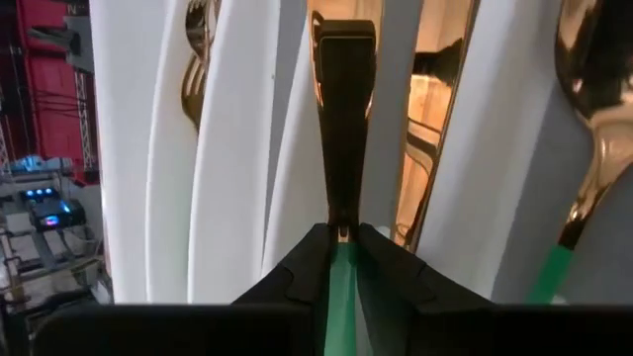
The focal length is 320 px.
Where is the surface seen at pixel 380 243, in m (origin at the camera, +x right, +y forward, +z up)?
(0.016, 0.086, -0.017)

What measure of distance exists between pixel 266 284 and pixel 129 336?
0.099 feet

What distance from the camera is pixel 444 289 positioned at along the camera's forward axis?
6.2cm

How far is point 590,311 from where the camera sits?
0.035m

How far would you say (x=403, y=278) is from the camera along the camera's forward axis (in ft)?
0.226

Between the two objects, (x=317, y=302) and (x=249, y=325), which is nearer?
(x=249, y=325)

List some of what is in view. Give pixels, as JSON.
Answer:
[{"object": "teal handle", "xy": [342, 287]}]

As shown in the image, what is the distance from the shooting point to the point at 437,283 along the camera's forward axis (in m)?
0.064

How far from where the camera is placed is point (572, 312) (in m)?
0.035

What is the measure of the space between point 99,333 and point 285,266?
0.130 feet

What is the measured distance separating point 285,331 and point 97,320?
0.066 feet

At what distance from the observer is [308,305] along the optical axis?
0.055 metres

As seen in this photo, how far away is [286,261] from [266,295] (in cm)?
1.5

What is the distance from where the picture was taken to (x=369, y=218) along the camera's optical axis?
0.111 meters

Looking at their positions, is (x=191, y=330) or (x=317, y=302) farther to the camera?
(x=317, y=302)

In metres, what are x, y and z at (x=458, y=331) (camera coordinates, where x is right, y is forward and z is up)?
(0.021, 0.048, -0.022)

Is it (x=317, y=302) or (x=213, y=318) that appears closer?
(x=213, y=318)

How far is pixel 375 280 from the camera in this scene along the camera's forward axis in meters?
0.084
